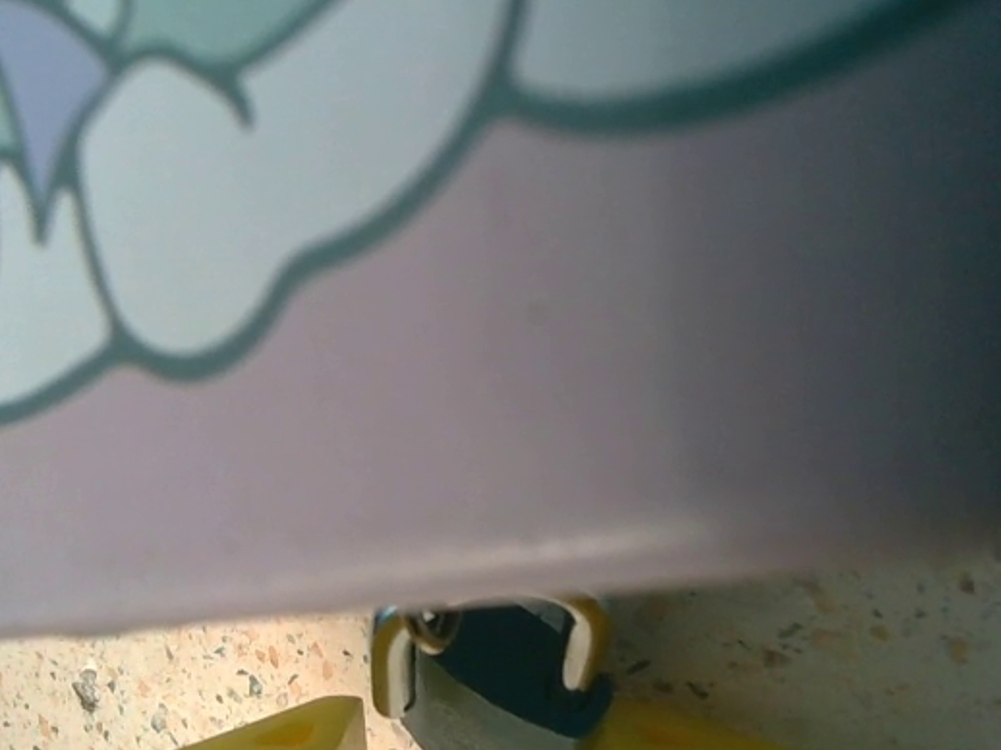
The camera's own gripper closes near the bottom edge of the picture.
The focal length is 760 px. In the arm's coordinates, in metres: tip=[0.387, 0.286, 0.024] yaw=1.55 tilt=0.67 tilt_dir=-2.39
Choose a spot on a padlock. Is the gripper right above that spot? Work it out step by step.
Padlock: at (487, 687)
Going straight down, the gripper lands at: (472, 733)
Offset right in the image ≈ 0.010 m
Offset up in the image ≈ 0.011 m
Image right, in the arm's axes = (cos(yaw), sin(yaw)) = (cos(1.55), sin(1.55)) = (0.021, 1.000)
Image up, in the arm's axes = (-sin(yaw), cos(yaw)) = (-1.000, 0.021)
Move = offset right × image right + offset up × image up = 0.010 × (0.021, 1.000) + 0.011 × (-1.000, 0.021) = (-0.011, 0.010) m
New position = tip + move = (0.387, 0.286) + (-0.011, 0.010) = (0.376, 0.296) m
Length of the move = √((-0.011)² + 0.010²) = 0.015 m
Lined up (within 0.02 m)? 0.015 < 0.02, so yes
